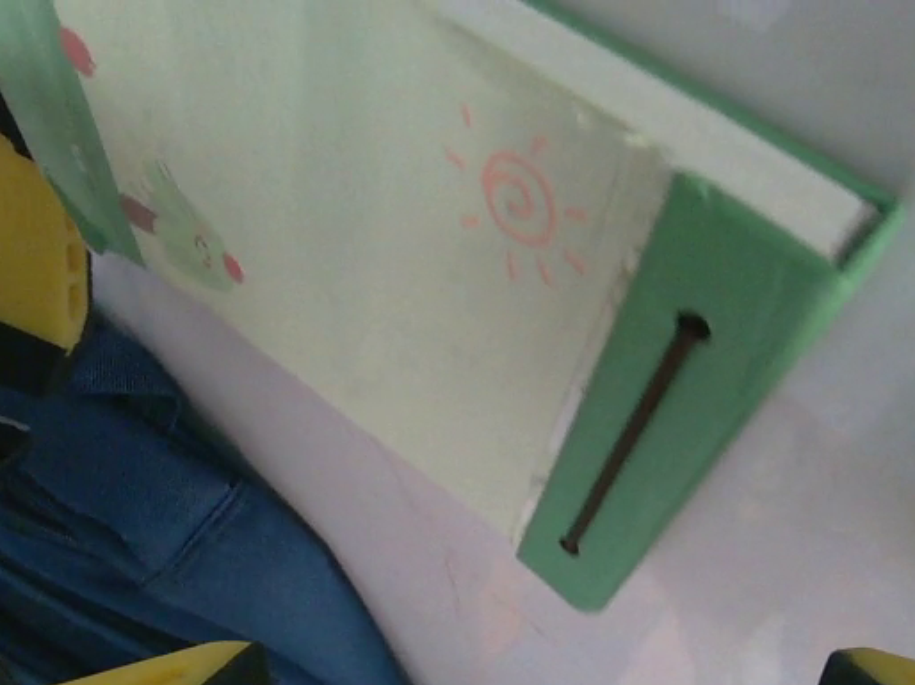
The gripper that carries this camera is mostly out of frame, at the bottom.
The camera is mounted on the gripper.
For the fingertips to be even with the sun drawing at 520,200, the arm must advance 0.033 m.
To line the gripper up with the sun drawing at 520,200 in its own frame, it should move 0.004 m to the left and 0.057 m up.
